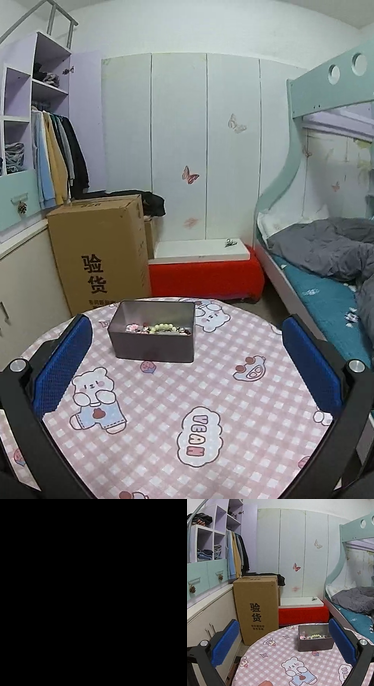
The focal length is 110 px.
1. Between the tall cardboard box at column 257, row 610 and the pink checked cloth at column 287, row 673, which is at greater depth?
the tall cardboard box
2. Am I right that the surface at column 240, row 554 is closer to the camera than the surface at column 323, row 655, or not?
no
3. Along the viewing direction, how far away is the surface at column 288, row 507?
54.7 inches
4. How far is the tall cardboard box at column 257, row 610 away from the pink checked cloth at column 287, row 673?
34.5 inches
5. Between the surface at column 260, row 581 and the surface at column 238, row 669, which is at greater depth?
the surface at column 260, row 581
6. need distance the surface at column 288, row 507 to the surface at column 260, row 581
52.0 inches
7. Quick sanity check: the surface at column 319, row 659 more than 21 inches out from the camera?
no
